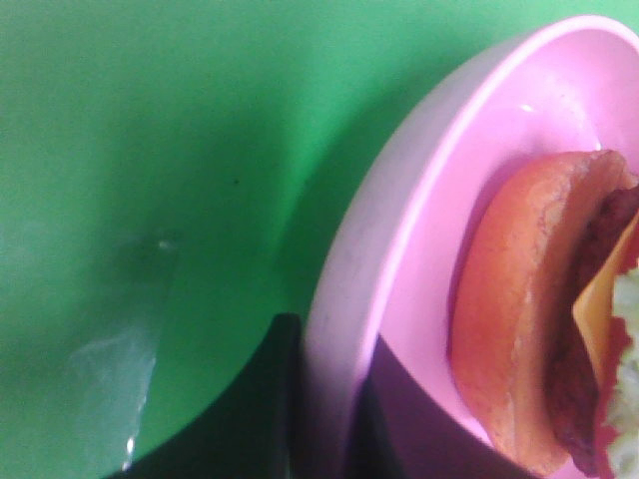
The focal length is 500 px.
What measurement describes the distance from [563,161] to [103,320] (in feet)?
0.414

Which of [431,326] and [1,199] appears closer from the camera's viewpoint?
[1,199]

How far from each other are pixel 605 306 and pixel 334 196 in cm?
7.4

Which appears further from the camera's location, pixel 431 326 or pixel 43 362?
pixel 431 326

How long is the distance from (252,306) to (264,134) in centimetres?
4.8

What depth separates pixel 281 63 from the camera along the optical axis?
0.133m

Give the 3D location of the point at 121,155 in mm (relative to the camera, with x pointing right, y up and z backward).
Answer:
(-46, 15, -116)

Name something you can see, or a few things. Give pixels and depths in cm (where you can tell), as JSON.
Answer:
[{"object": "pink plate", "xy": [399, 249]}, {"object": "burger", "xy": [529, 329], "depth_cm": 13.3}]

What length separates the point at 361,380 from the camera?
0.088 meters

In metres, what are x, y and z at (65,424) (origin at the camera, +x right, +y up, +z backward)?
(-0.060, -0.048, -0.119)

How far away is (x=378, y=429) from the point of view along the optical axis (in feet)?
0.245

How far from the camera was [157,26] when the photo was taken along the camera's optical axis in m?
0.116

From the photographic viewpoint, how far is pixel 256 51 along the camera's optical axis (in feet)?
0.422

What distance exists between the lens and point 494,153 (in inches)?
5.91

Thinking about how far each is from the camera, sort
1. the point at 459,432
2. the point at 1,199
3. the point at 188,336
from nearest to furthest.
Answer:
the point at 459,432, the point at 1,199, the point at 188,336

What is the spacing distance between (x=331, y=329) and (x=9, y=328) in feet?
0.237

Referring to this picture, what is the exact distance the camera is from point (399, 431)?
0.071 m

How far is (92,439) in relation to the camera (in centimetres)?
12.2
